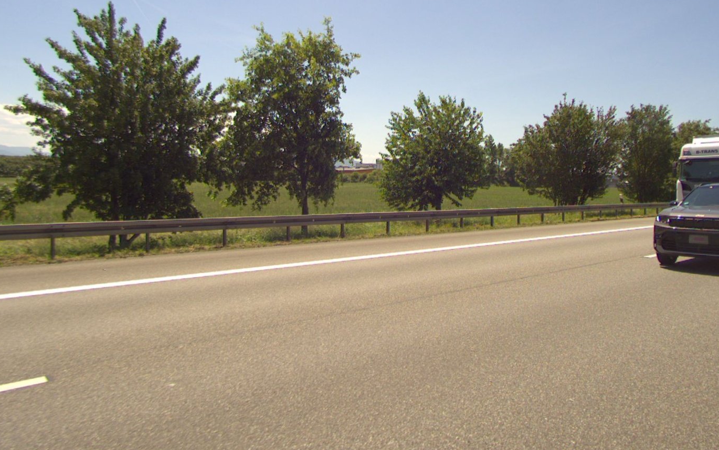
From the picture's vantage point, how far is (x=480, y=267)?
9.88 metres

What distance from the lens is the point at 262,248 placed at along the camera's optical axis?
12.8 metres

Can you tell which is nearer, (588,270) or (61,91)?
(588,270)

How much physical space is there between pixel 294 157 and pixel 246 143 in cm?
194

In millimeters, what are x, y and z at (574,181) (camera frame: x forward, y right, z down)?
(32822, 13569, -2618)

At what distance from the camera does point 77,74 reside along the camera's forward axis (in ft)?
49.6

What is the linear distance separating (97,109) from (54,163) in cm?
195

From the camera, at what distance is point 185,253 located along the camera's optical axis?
38.6 feet

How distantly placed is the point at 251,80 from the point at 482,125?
1320 cm

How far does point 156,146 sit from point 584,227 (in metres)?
15.5

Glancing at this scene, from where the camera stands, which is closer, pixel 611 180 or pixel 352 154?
pixel 352 154

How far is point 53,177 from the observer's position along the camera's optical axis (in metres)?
13.6

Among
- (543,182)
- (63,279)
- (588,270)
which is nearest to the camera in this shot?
(63,279)

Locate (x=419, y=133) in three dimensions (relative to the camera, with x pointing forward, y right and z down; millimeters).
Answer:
(26786, 3117, -4550)

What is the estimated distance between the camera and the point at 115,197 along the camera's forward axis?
15811 millimetres

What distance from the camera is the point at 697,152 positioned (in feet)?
75.1

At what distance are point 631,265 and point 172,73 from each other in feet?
44.0

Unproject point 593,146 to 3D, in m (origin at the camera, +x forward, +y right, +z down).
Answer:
(33.89, 15.30, -4.92)

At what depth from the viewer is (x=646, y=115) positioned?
138 feet

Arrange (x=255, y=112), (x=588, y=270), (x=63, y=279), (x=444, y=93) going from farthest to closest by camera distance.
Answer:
(x=444, y=93)
(x=255, y=112)
(x=588, y=270)
(x=63, y=279)

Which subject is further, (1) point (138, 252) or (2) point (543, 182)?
(2) point (543, 182)

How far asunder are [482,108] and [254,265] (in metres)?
20.9

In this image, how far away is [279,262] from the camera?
10362 mm
